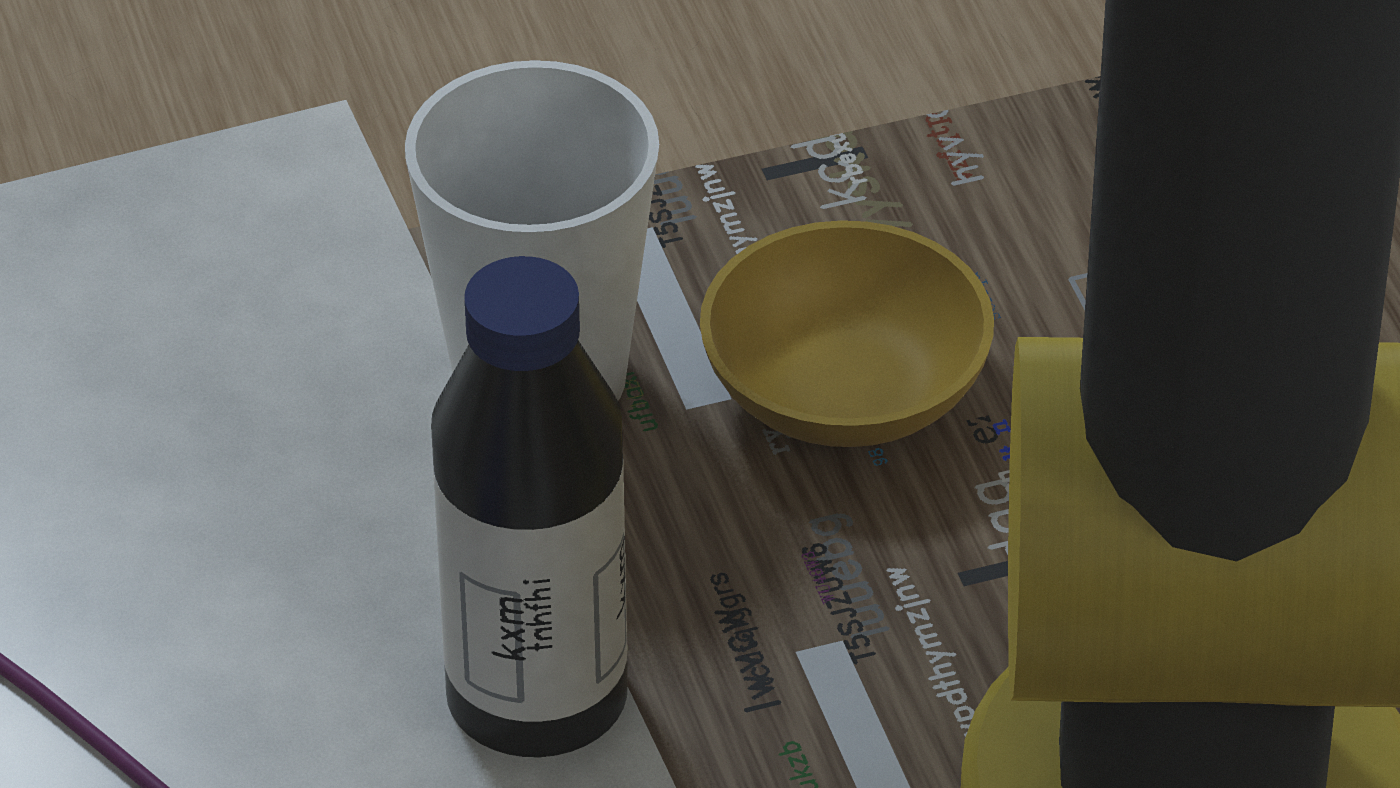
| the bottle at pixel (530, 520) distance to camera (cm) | 149 |
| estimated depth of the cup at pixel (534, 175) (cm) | 165 |
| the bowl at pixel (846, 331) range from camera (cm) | 168 |
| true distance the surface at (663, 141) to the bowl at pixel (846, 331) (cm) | 103 |
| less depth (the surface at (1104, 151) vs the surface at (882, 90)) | surface at (1104, 151) |
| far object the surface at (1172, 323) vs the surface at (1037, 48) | surface at (1037, 48) |
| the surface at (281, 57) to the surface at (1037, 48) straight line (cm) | 37 |
